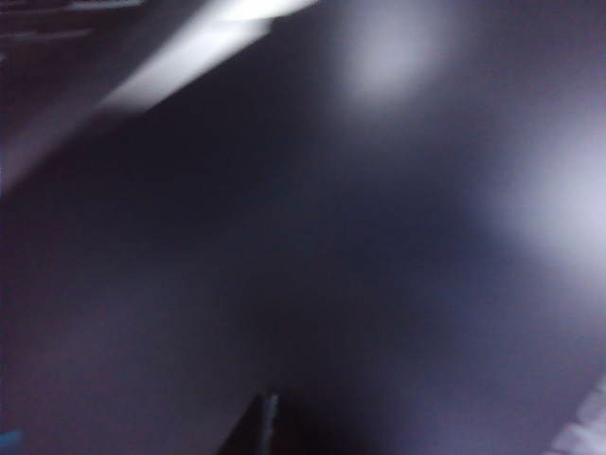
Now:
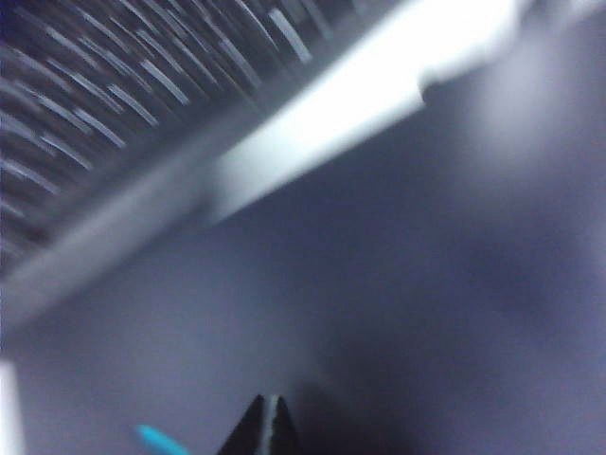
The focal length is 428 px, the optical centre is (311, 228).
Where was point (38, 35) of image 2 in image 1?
out of view
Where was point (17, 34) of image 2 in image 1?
out of view
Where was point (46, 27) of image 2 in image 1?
out of view
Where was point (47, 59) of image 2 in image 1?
out of view
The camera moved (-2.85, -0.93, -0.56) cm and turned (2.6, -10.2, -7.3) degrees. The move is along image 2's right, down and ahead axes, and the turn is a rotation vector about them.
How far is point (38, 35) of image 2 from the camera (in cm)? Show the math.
Same point in image 1: out of view, so can't triangulate
Depth by eye ≈ 21.4 cm
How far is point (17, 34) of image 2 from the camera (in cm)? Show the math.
Same point in image 1: out of view, so can't triangulate
Depth by eye ≈ 21.7 cm
